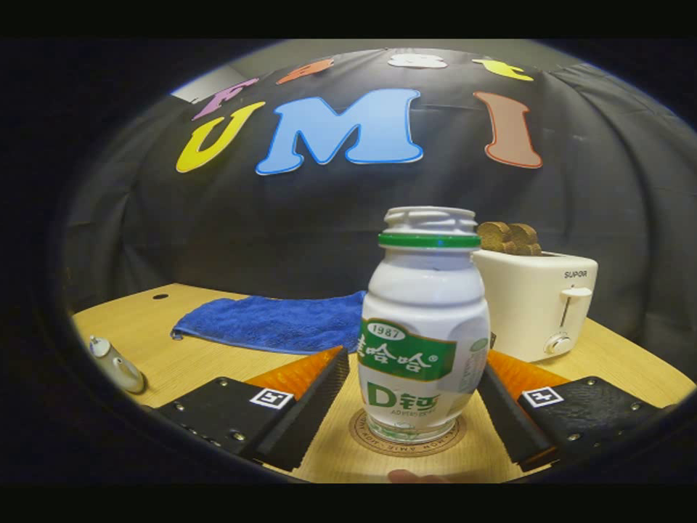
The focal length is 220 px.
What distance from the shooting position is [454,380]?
74 mm

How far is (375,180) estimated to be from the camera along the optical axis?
38.1cm

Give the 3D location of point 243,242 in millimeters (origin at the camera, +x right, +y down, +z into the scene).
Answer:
(-252, -56, 469)

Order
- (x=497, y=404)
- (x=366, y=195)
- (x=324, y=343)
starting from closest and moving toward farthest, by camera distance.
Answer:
(x=497, y=404) → (x=324, y=343) → (x=366, y=195)

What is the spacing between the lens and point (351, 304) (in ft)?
1.146

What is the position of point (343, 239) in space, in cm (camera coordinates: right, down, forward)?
(-1.0, -4.7, 41.6)

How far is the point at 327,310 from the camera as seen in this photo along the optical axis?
1.090 ft

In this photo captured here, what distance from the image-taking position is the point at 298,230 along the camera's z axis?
1.417ft

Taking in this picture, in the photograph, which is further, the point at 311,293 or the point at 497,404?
the point at 311,293

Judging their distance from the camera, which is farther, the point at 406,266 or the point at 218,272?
the point at 218,272

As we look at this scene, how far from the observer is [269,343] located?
0.252 metres

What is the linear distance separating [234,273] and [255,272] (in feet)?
0.241

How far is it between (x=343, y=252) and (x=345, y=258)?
0.049ft

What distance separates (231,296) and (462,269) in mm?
530

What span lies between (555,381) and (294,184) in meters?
0.487

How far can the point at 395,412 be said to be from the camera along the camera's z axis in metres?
0.081

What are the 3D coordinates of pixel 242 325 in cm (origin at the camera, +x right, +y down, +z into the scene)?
(-16.1, 9.7, 27.6)

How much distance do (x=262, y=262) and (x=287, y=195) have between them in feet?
0.567

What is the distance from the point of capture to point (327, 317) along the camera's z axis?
30.4 cm

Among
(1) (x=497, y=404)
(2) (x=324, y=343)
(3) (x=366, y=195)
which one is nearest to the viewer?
(1) (x=497, y=404)

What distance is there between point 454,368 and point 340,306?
28.0 cm

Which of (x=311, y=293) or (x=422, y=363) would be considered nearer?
(x=422, y=363)

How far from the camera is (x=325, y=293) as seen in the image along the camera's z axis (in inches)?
17.64
